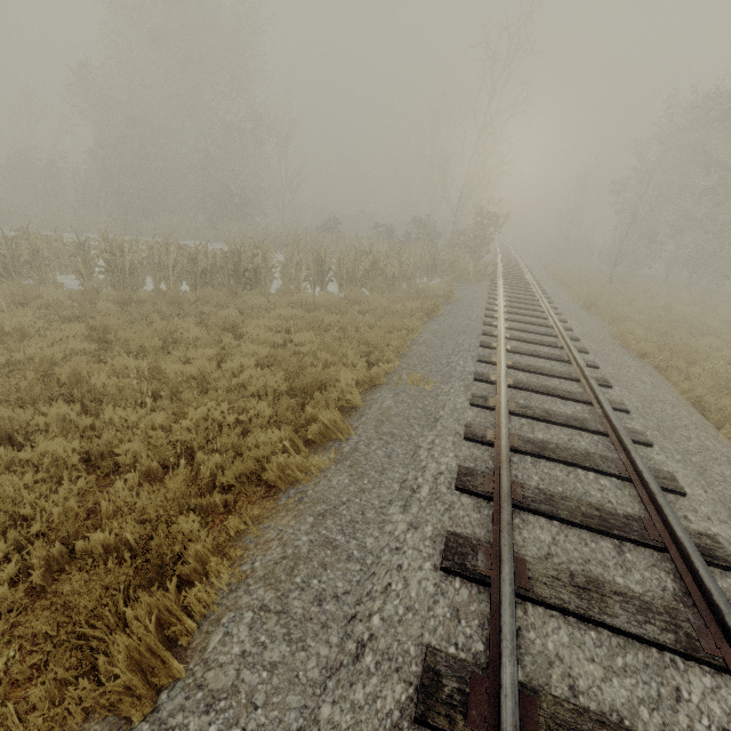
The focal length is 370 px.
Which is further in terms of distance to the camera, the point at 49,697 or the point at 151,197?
the point at 151,197

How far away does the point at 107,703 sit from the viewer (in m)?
2.13

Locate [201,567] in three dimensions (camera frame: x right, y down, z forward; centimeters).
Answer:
(-148, 183, 331)

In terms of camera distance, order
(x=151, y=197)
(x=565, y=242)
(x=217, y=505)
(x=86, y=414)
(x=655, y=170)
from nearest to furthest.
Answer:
(x=217, y=505) < (x=86, y=414) < (x=655, y=170) < (x=151, y=197) < (x=565, y=242)

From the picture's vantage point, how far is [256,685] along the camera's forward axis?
2303 mm

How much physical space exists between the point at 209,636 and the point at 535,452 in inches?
154

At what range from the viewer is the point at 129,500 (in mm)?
3732

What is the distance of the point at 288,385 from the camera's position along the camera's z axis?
681cm

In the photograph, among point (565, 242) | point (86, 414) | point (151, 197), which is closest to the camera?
point (86, 414)

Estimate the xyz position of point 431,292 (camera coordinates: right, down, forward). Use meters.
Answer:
(2.73, -3.02, 15.20)

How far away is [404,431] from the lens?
5.17m

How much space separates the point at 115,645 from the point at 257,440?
2.71 metres

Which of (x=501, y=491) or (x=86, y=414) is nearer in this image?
(x=501, y=491)

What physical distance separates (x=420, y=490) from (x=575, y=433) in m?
2.78

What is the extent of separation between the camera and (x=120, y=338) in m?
7.98

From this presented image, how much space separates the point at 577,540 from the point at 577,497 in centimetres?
68

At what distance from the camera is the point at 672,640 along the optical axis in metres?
2.60

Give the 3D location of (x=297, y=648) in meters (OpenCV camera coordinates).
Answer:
(-0.47, 1.95, 2.52)

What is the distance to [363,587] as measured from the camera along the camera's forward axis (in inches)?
116

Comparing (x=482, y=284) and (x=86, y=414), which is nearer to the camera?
(x=86, y=414)

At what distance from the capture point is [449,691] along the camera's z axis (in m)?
2.19

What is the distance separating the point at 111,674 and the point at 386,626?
1713mm

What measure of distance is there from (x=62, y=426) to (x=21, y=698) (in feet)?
12.0
